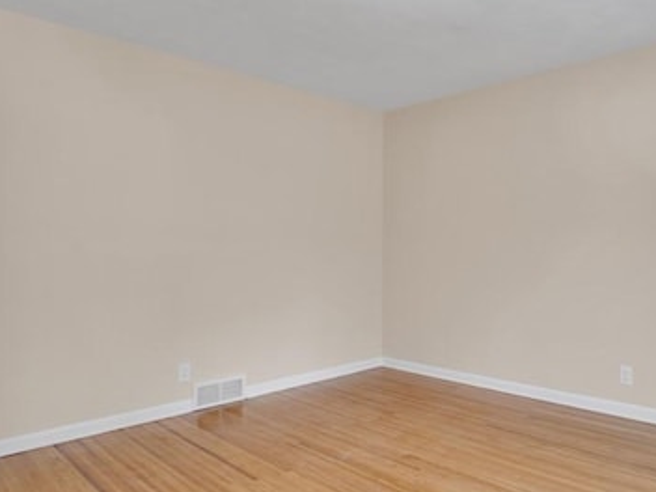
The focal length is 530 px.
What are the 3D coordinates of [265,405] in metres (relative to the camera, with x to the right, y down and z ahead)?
(-0.43, 1.17, 4.05)

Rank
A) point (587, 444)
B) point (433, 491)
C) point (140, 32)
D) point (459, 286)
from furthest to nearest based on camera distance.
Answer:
point (459, 286)
point (140, 32)
point (587, 444)
point (433, 491)

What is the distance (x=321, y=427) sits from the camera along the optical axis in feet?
11.5

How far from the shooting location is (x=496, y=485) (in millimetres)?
2537

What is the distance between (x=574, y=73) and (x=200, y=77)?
2744mm

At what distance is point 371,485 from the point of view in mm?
2636

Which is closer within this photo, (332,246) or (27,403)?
(27,403)

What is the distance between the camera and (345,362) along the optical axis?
4956 mm

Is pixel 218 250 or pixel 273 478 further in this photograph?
pixel 218 250

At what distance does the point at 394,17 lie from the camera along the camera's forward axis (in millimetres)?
3114

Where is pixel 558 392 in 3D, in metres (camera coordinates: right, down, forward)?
(1.74, 1.10, 3.80)

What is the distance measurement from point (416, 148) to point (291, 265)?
1.61m

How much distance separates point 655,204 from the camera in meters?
3.27

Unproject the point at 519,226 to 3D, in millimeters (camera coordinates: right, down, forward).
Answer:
(1543, -158, 4102)

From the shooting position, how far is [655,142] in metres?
3.27

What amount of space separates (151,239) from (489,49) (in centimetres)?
263

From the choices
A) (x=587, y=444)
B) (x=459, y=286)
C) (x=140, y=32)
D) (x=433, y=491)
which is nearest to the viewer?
(x=433, y=491)

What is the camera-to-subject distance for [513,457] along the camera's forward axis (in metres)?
2.86

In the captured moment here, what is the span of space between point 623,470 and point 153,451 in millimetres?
2607

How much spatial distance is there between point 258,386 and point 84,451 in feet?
4.31

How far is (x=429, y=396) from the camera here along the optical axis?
4.16m

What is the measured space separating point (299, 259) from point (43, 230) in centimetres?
186
